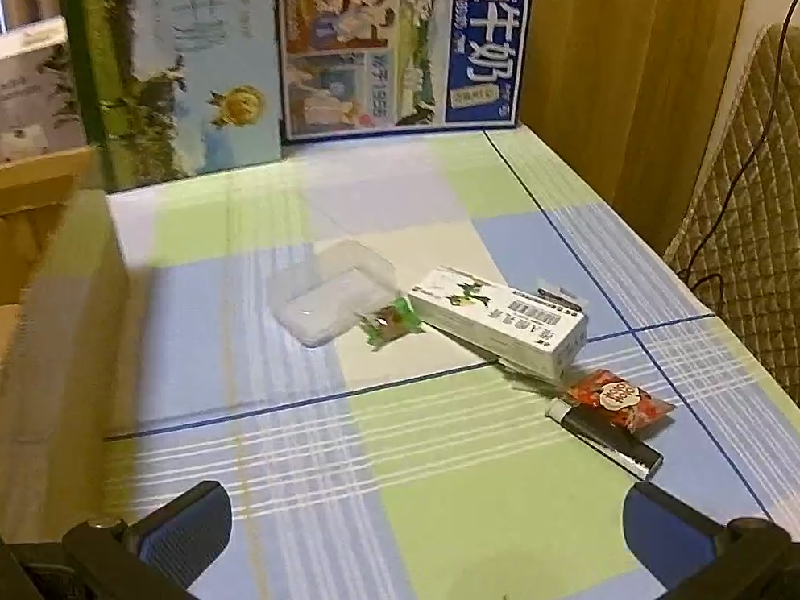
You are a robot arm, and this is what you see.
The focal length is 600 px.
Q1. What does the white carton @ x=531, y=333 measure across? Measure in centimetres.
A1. About 4.7 cm, judging by the image.

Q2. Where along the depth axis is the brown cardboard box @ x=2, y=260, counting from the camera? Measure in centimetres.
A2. I'd say 39.7 cm.

